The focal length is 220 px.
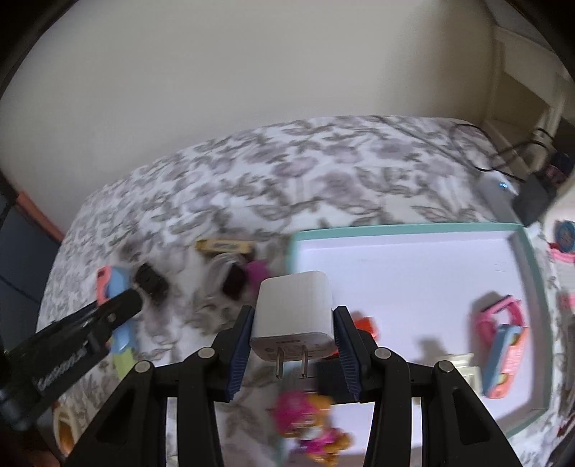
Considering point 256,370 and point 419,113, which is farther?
point 419,113

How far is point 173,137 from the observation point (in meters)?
0.444

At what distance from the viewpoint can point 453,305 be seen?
174 millimetres

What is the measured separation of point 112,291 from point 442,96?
63.3cm

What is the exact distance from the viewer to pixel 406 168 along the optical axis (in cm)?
27.3

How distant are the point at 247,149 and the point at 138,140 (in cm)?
36.3

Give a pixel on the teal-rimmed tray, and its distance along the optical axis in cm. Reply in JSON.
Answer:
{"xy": [406, 227], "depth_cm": 20.1}

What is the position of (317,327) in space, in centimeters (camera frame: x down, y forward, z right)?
(3.4, 9.8, 1.2)

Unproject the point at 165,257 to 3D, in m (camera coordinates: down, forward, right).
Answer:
(0.006, 0.291, -0.187)

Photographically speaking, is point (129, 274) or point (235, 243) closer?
point (235, 243)

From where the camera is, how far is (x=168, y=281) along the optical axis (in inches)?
9.77

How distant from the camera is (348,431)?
144mm

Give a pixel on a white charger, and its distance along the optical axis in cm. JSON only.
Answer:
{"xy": [293, 313], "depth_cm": 10.5}

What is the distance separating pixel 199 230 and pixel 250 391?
22.3cm

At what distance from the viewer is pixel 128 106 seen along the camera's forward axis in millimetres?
352

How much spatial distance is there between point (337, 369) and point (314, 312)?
81mm

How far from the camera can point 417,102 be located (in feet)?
1.121

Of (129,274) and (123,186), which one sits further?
(123,186)

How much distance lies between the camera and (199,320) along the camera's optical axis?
9.11 inches
